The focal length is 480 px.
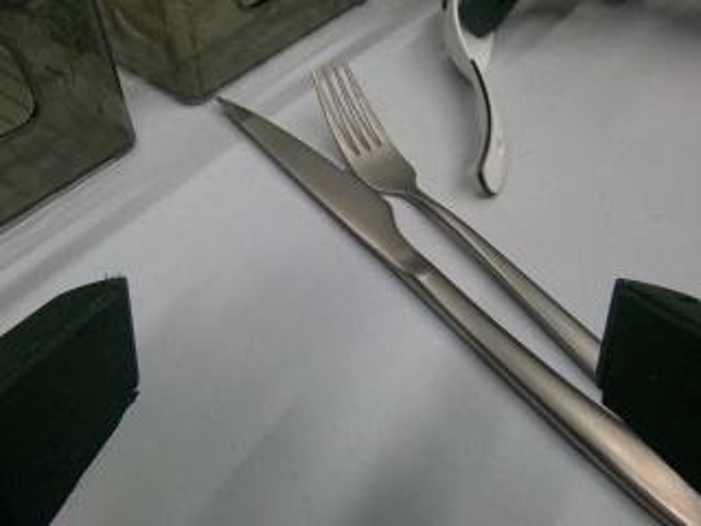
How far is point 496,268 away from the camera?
0.171 metres

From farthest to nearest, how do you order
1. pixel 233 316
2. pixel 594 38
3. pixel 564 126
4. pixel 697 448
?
pixel 594 38
pixel 564 126
pixel 233 316
pixel 697 448

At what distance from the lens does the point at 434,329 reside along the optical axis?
0.157m

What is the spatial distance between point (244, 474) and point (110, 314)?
6.9 cm

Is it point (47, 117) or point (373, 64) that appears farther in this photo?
point (373, 64)

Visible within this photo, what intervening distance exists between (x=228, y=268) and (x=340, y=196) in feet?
0.171

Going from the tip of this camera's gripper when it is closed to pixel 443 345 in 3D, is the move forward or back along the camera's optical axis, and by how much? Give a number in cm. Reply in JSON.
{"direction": "forward", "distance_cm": 4.1}

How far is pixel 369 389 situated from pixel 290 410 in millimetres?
24

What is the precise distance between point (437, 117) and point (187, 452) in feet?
0.583

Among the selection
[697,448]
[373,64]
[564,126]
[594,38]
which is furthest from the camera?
[594,38]

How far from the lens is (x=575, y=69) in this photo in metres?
0.262

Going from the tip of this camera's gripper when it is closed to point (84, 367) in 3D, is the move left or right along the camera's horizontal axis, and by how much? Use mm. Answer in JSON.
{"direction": "left", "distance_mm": 45}

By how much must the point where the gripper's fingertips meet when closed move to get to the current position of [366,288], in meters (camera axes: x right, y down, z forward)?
(0.002, 0.002, 0.052)

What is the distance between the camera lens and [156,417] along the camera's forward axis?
0.431 feet

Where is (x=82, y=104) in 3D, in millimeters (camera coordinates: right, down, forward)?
(-97, -58, 165)

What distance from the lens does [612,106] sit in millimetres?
242

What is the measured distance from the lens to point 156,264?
6.41 inches

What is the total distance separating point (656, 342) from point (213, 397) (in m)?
0.109

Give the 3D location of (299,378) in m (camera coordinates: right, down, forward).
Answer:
(-0.016, 0.035, 0.143)

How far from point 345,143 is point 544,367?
11.6 cm

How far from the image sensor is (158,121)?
0.209 m

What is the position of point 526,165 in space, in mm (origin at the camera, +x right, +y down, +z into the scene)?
(76, -42, 211)

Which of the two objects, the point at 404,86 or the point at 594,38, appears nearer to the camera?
the point at 404,86

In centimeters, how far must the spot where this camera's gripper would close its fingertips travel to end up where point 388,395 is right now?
4.5

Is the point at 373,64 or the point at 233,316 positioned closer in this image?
the point at 233,316

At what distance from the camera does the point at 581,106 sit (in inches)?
9.46

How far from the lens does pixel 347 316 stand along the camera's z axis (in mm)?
157
